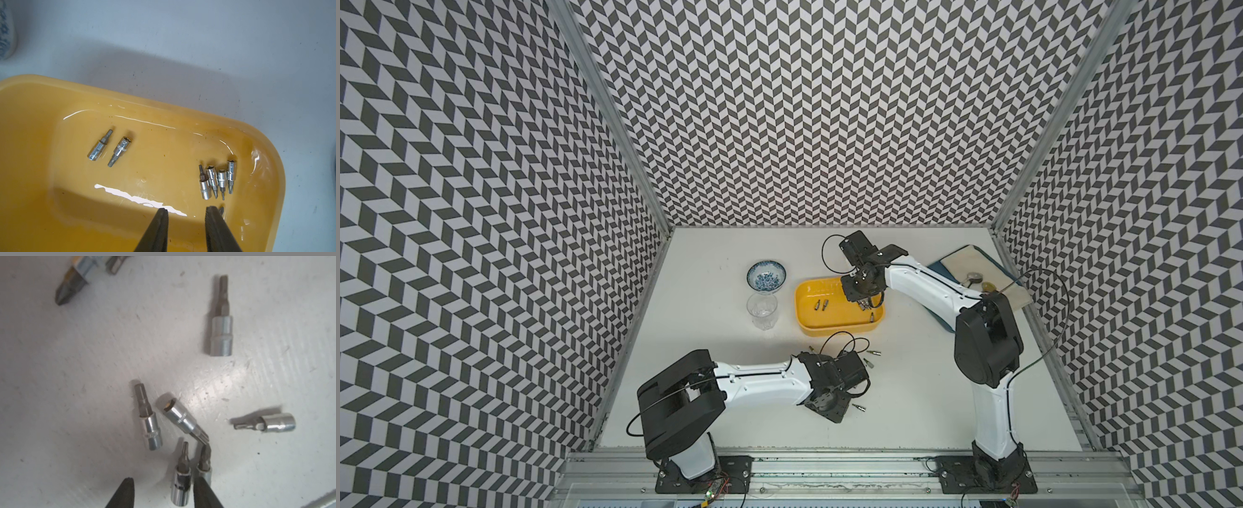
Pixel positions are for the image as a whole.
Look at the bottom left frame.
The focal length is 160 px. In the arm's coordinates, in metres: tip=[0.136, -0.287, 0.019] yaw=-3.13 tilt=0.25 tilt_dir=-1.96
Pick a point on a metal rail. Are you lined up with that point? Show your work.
Metal rail: at (333, 500)
Going straight down, the gripper lands at: (150, 471)
Error right in the picture ≈ 0.145 m
Error up in the picture ≈ -0.039 m
Picture right, in the arm's axes = (cos(yaw), sin(yaw)) = (cos(-3.13), sin(-3.13)) = (-1.000, -0.012)
Picture up, in the arm's axes = (-sin(yaw), cos(yaw)) = (0.012, -1.000)
Move = error right × picture right + error up × picture up = 0.145 × (-1.000, -0.012) + (-0.039) × (0.012, -1.000) = (-0.145, 0.037) m
Target = tip + move = (0.136, -0.287) + (-0.145, 0.037) = (-0.009, -0.250) m
Length of the move = √((-0.145)² + 0.037²) = 0.150 m
Lined up (within 0.02 m)? 0.150 ≥ 0.02, so no
